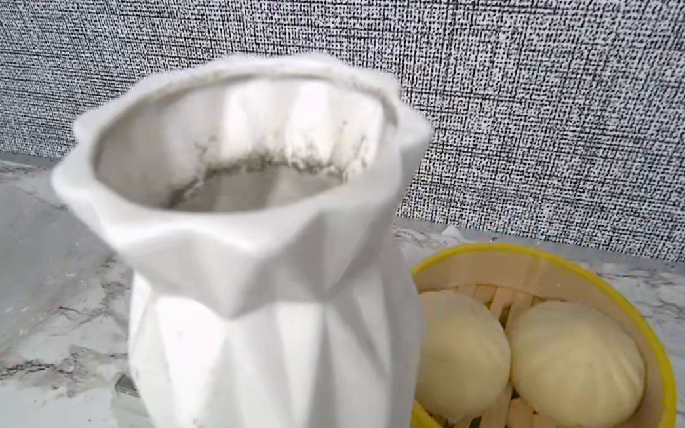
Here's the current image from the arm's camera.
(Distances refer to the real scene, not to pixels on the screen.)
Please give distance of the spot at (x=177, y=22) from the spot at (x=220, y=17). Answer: 2.0 in
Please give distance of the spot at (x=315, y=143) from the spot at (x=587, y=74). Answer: 11.9 in
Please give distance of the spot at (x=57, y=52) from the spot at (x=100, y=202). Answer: 21.0 in
